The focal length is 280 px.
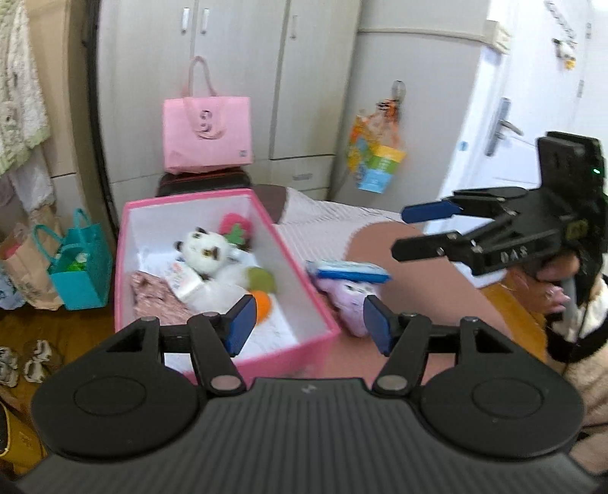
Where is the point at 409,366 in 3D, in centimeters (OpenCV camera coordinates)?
(2.7, 3.5, 6.6)

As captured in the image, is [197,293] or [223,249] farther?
[223,249]

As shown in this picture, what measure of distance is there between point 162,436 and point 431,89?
1.015 m

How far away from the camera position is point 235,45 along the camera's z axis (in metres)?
0.842

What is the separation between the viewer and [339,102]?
1.212 meters

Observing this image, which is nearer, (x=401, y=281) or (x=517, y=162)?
(x=401, y=281)

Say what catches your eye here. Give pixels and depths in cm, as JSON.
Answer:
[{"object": "pink tote", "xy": [208, 131], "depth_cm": 89.2}, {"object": "pink box", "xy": [304, 355], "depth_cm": 24.9}, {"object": "pink floral cloth", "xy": [156, 295], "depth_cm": 32.0}, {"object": "white folded packet", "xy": [186, 279], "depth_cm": 35.6}, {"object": "bed", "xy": [334, 220], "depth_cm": 61.5}, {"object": "white plush panda", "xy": [208, 253], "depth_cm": 37.1}]

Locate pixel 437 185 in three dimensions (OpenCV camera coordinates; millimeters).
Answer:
(426, -161, 853)

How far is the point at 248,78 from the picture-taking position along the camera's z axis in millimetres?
950

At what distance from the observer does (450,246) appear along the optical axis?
177 millimetres

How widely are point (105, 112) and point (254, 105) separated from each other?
0.580m

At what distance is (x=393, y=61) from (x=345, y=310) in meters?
0.989

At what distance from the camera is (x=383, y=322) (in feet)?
0.371

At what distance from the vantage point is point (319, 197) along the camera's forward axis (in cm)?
150.9

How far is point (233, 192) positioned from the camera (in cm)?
43.4

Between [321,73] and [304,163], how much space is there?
0.439 m

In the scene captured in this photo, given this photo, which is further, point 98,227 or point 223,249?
point 98,227

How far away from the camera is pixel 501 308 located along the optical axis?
4.452 ft
